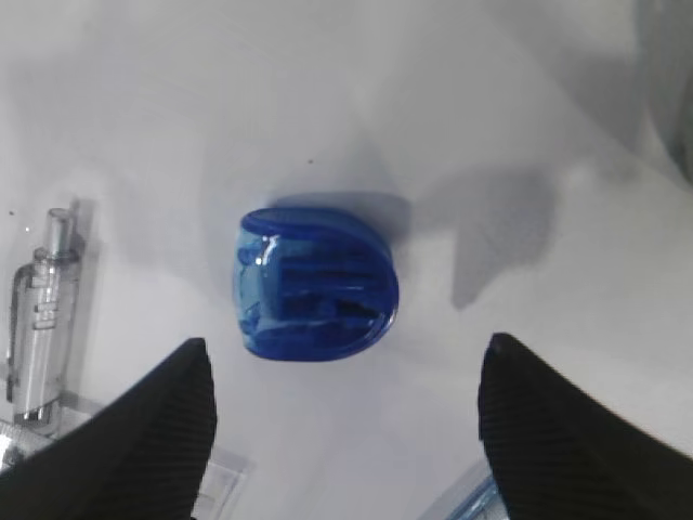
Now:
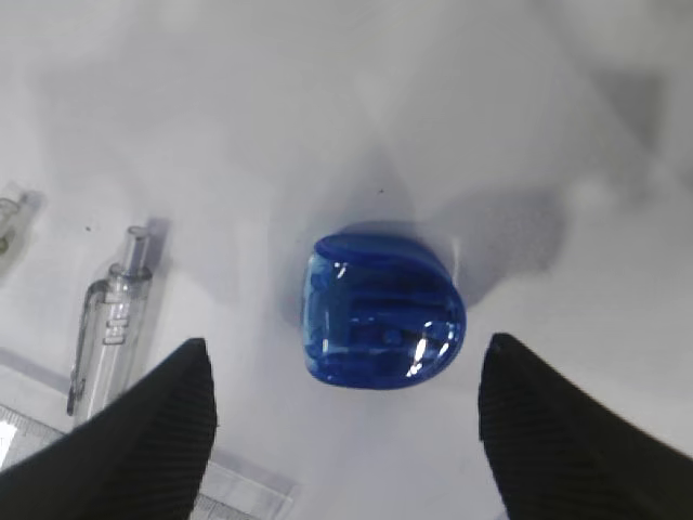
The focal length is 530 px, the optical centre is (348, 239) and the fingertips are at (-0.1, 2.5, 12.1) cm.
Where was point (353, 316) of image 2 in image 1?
[287, 290]
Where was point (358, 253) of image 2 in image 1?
[287, 226]
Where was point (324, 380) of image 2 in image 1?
[260, 355]
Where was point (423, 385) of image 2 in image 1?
[361, 355]
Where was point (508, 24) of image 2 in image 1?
out of view
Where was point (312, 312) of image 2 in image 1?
[243, 288]
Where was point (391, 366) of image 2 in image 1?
[328, 338]
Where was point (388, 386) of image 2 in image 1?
[326, 358]
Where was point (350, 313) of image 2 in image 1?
[283, 287]
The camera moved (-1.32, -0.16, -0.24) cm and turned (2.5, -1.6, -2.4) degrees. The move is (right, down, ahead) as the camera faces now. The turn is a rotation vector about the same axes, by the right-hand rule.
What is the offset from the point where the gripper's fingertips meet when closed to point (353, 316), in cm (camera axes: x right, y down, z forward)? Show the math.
In image 1: (287, 290)
Lens distortion: small
With the camera's turn undone = (287, 290) rotated by (-2.5, 1.6, 2.4) degrees = (299, 311)
Parallax in x = 299 - 353 = -54 px
Pixels from centre = 299 - 348 = -49 px
Depth = (focal length × move right - pixels from centre × move ahead) / parallax = (530 × (-1.32) - (-49) × (-0.24)) / (-54) = (-699.6 - 11.76) / (-54) = -711.36 / (-54) = 13.2 cm
Right of the camera = (x - centre x) × depth / focal length = (353 - 348) × 13.2 / 530 = 0.1 cm
Down from the camera = (y - centre y) × depth / focal length = (316 - 239) × 13.2 / 530 = 1.9 cm
Offset = (right, down, depth) - fingertips = (0.1, 1.9, 13.2) - (-0.1, 2.5, 12.1) = (0.2, -0.6, 1.1) cm
If I closed now, would that point be between the fingertips? maybe
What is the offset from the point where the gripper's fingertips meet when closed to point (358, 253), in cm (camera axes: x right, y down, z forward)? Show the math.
In image 1: (287, 226)
Lens distortion: small
With the camera's turn undone = (287, 226) rotated by (-2.5, 1.6, 2.4) degrees = (302, 247)
Parallax in x = 302 - 358 = -56 px
Pixels from centre = 302 - 348 = -46 px
Depth = (focal length × move right - pixels from centre × move ahead) / parallax = (530 × (-1.32) - (-46) × (-0.24)) / (-56) = (-699.6 - 11.04) / (-56) = -710.64 / (-56) = 12.7 cm
Right of the camera = (x - centre x) × depth / focal length = (358 - 348) × 12.7 / 530 = 0.2 cm
Down from the camera = (y - centre y) × depth / focal length = (253 - 239) × 12.7 / 530 = 0.3 cm
Offset = (right, down, depth) - fingertips = (0.2, 0.3, 12.7) - (-0.1, 2.5, 12.1) = (0.3, -2.2, 0.6) cm
If I closed now, would that point be between the fingertips? maybe
